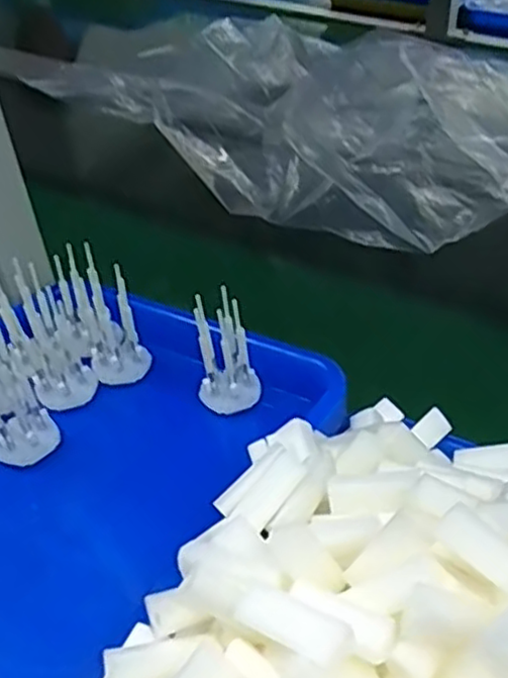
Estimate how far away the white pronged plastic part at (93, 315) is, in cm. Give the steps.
Edges: (68, 243), (118, 386)
Physical size ≈ 10.1 cm
Size in pixels = √((118 - 68)² + (386 - 243)²) = 151 px
Focal length ≈ 690 px
Depth = focal length · physical size / size in pixels = 690 · 10.1 / 151 = 46.2 cm
